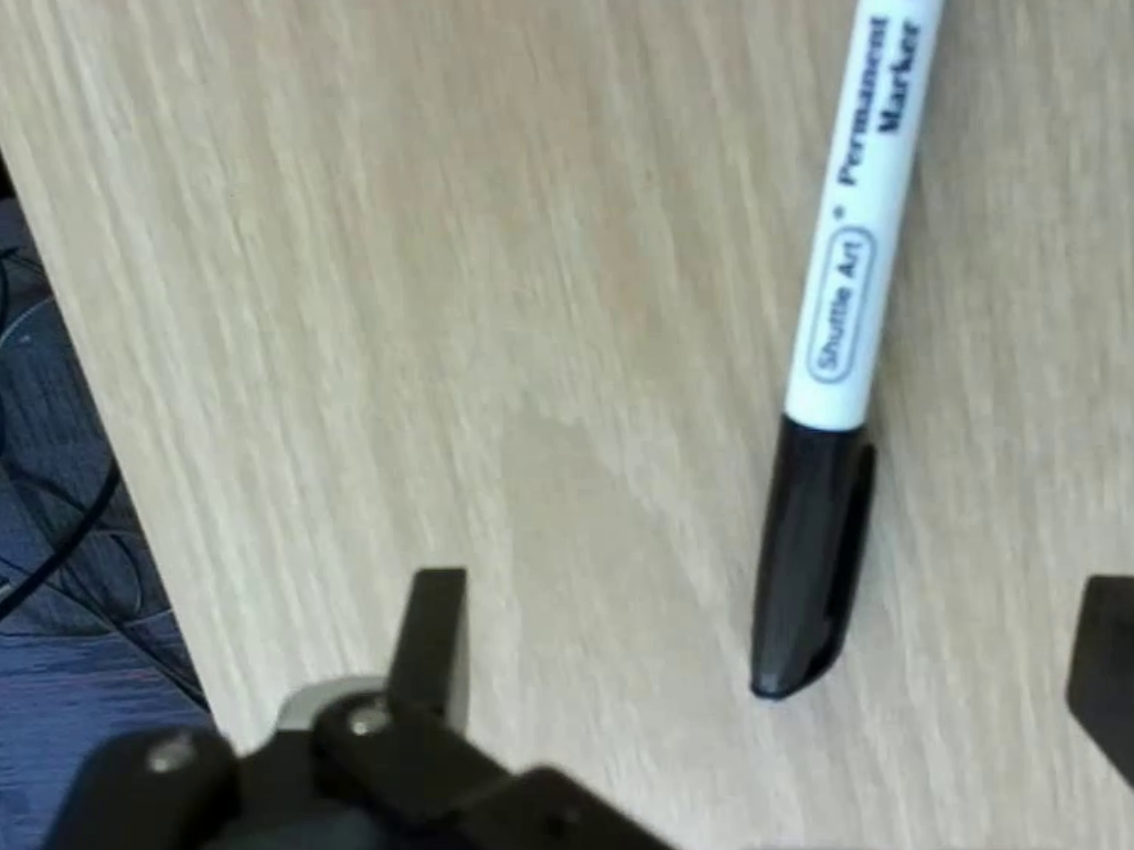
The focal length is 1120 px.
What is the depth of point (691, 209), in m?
0.182
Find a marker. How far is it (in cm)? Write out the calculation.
Position in the image: (852, 273)
Edge pixels: (804, 301), (886, 314)
Size in the image = √((886 − 804)² + (314 − 301)²) = 83 px
Real size ≈ 1.3 cm
Depth = focal length × real size ÷ size in the image = 1120 × 1.3 ÷ 83 = 17.5 cm
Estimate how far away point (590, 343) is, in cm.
19.5
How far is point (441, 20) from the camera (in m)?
0.178
